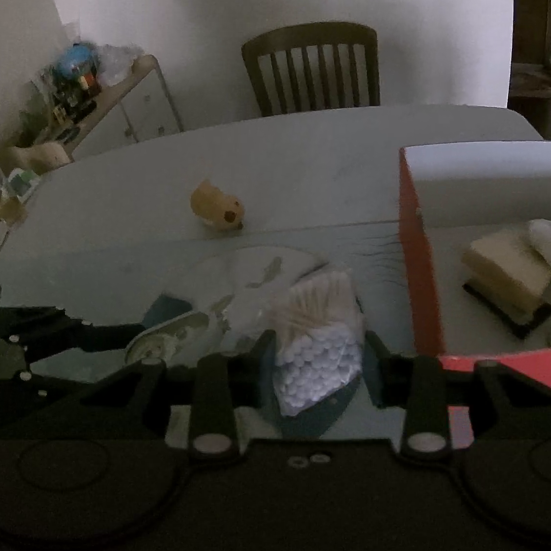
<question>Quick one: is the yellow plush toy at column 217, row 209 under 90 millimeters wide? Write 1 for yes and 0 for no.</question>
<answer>1</answer>
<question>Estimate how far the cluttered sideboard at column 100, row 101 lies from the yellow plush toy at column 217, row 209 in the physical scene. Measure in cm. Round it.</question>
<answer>88</answer>
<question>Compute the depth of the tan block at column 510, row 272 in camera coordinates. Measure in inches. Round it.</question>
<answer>11</answer>
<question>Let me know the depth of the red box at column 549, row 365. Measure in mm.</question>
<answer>186</answer>
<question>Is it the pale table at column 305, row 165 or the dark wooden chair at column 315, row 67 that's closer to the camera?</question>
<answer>pale table</answer>
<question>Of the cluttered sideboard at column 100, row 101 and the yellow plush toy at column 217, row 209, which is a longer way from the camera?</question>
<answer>cluttered sideboard</answer>
